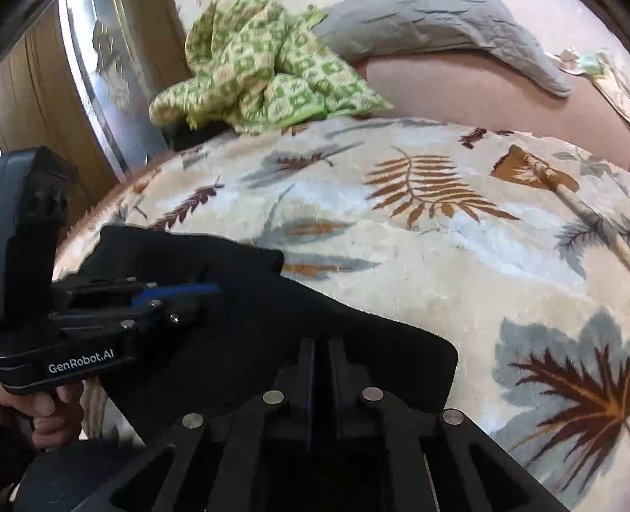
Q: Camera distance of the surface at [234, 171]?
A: 384 millimetres
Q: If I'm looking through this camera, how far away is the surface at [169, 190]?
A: 371 millimetres
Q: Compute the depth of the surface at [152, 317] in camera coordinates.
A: 122 millimetres
